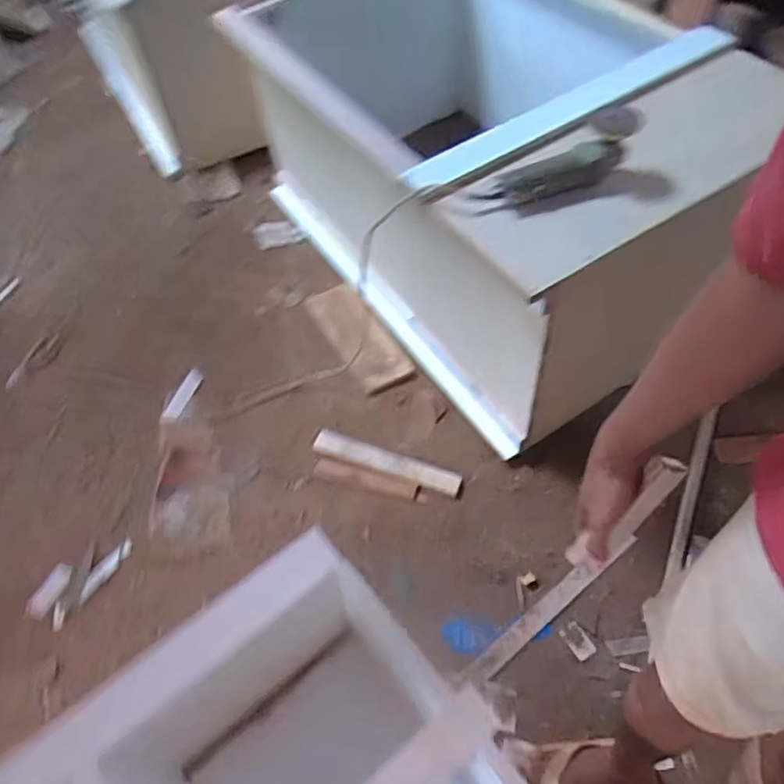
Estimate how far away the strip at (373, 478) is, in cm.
146.3
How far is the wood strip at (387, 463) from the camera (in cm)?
147.9
